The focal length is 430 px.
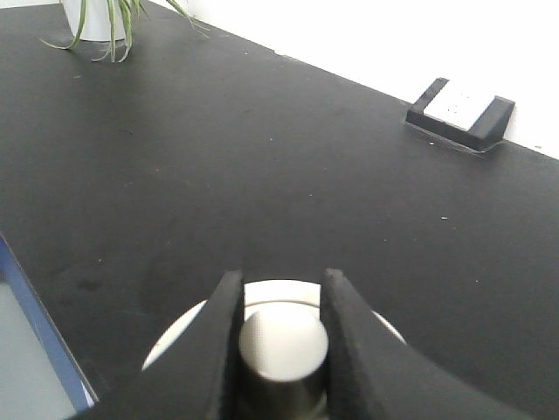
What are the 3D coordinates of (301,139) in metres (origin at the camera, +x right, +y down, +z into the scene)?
(0.038, -0.094, 0.727)

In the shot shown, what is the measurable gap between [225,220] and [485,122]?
47.9 centimetres

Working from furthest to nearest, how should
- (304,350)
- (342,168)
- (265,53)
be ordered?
1. (265,53)
2. (342,168)
3. (304,350)

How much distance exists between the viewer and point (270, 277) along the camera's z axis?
1.502ft

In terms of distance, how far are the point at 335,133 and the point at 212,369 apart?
701mm

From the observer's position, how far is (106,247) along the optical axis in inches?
18.96

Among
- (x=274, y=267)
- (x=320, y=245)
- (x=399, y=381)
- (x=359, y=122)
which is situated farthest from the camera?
(x=359, y=122)

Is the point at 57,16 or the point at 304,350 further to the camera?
the point at 57,16

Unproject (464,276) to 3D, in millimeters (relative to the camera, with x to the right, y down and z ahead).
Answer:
(204, 89, 481)

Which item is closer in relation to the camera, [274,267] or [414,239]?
[274,267]

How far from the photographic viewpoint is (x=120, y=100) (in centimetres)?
81.5

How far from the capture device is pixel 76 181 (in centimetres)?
58.4

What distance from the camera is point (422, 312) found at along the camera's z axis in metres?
0.433

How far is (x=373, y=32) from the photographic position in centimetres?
90.1

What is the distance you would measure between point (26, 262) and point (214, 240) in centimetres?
19.5

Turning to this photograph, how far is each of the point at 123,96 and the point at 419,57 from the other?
1.886 ft

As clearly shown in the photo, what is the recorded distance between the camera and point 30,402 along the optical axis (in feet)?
3.619

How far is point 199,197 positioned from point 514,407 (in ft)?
1.331

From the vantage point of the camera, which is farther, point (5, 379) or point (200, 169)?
point (5, 379)

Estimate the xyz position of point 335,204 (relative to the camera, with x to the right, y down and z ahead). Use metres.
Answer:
(0.075, 0.012, 0.577)

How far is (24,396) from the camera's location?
1117 mm

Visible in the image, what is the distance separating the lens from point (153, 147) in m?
0.675

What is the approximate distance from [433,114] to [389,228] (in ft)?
1.060
